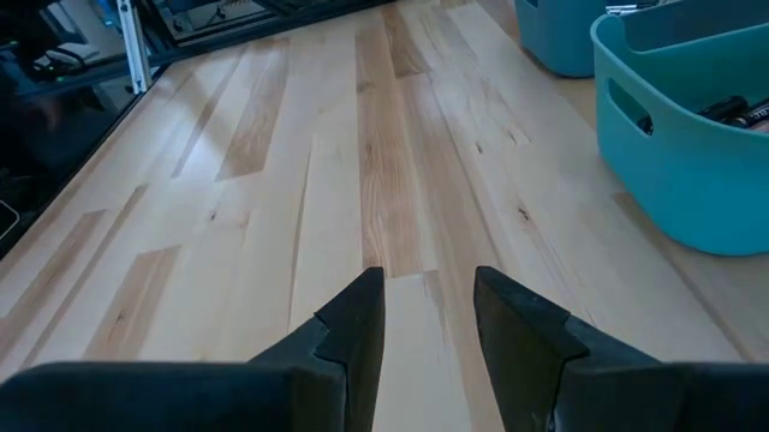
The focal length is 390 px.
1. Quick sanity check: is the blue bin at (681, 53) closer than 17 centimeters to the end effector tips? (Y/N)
N
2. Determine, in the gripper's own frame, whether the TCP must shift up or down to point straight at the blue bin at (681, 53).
up
